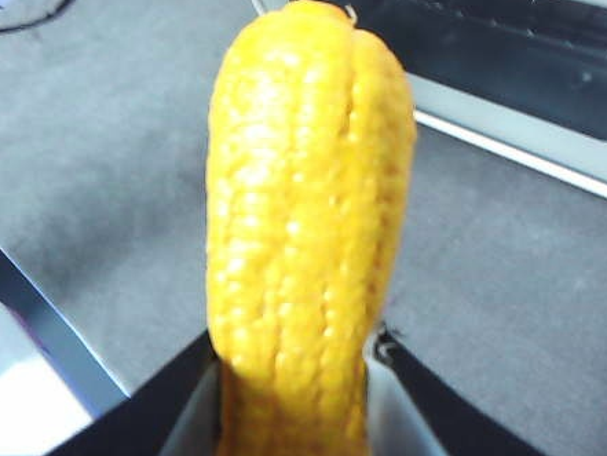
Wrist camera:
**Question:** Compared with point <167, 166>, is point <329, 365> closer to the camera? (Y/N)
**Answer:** Y

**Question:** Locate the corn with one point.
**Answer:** <307, 211>

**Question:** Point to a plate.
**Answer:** plate not visible

